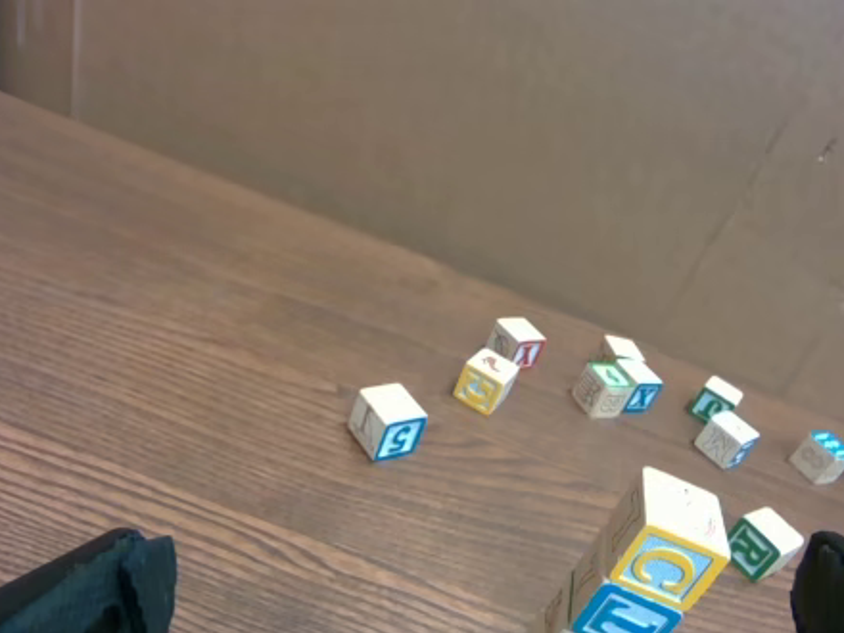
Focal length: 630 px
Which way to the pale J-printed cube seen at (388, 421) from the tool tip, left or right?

left

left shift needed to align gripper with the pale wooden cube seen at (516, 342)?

nope

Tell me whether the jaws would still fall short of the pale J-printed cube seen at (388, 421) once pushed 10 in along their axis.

nope

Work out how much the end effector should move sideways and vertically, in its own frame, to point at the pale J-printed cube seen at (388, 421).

1.5 in to the left, then 4.4 in down

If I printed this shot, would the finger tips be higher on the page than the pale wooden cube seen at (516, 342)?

nope

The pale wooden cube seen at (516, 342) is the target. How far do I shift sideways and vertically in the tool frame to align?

1.7 in to the right, then 5.3 in down

